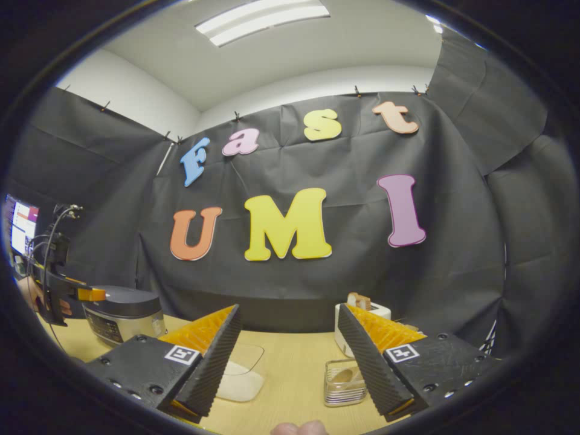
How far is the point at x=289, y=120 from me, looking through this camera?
The image puts the point at x=289, y=120 at a depth of 108.7 cm.
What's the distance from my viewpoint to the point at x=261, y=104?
Seen from the camera, the point at x=261, y=104 lies at a depth of 190.8 cm.
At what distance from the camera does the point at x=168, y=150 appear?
The estimated depth of the point at x=168, y=150 from the camera is 136.4 cm.
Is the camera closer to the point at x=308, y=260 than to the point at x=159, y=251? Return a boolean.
true
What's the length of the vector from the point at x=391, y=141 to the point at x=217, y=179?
In the real scene, the point at x=391, y=141 and the point at x=217, y=179 are separated by 94.3 cm, point to point.
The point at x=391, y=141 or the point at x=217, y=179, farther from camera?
Of the point at x=391, y=141 and the point at x=217, y=179, the one sitting further away is the point at x=217, y=179.
